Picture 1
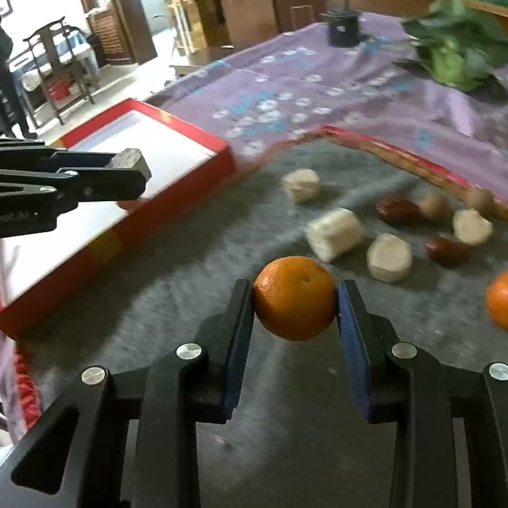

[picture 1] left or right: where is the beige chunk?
right

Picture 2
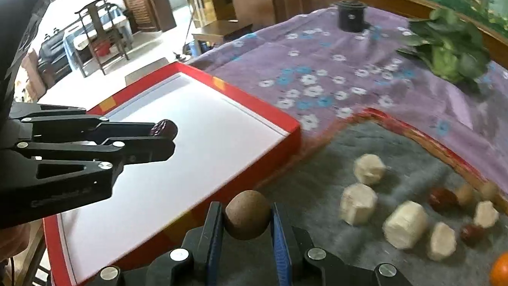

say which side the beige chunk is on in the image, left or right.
right

